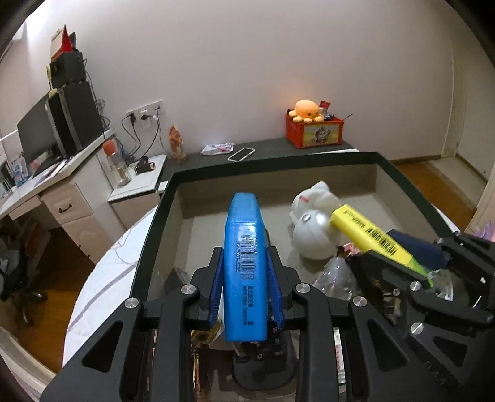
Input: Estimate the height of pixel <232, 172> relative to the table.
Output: ~1.6 inches
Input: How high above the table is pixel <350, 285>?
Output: ~1.0 inches
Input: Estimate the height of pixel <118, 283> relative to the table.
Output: ~0.0 inches
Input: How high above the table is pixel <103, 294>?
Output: ~0.0 inches
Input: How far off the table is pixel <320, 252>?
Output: ~1.0 inches
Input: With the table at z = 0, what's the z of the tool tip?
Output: ~1.8 inches
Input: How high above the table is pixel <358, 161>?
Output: ~1.6 inches
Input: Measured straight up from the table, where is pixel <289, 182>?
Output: ~0.8 inches
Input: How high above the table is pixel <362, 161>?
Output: ~1.6 inches
